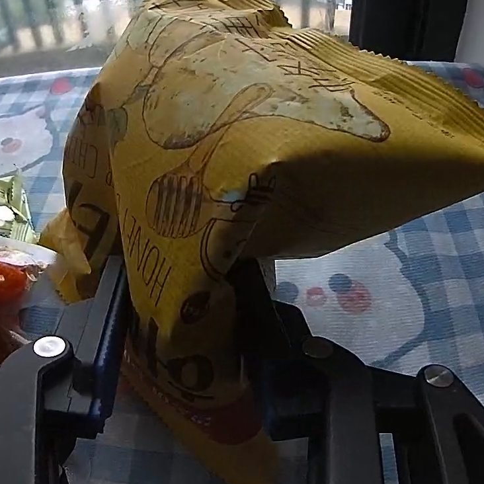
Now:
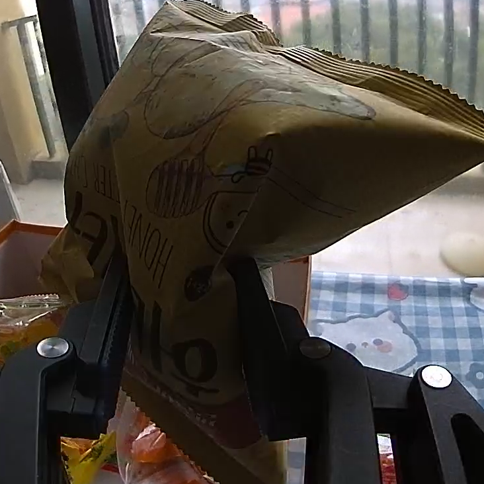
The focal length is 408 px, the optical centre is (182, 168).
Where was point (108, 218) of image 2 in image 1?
moved
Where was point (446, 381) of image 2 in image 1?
on the gripper
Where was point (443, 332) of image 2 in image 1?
hidden
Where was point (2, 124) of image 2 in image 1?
out of view
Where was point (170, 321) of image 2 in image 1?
on the gripper
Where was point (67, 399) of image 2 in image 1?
on the gripper
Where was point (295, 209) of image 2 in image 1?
on the gripper
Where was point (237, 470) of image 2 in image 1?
on the gripper
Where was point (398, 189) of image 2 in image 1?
on the gripper
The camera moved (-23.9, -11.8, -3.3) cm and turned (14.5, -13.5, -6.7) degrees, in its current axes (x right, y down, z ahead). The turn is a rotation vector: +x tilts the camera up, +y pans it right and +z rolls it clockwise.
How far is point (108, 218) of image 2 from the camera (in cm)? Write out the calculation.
Match in image 1: it moved, so can't triangulate
Estimated depth ≈ 12.5 cm
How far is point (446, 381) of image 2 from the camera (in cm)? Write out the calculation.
Match in image 1: it moves with the camera, so can't triangulate
Estimated depth ≈ 6.0 cm
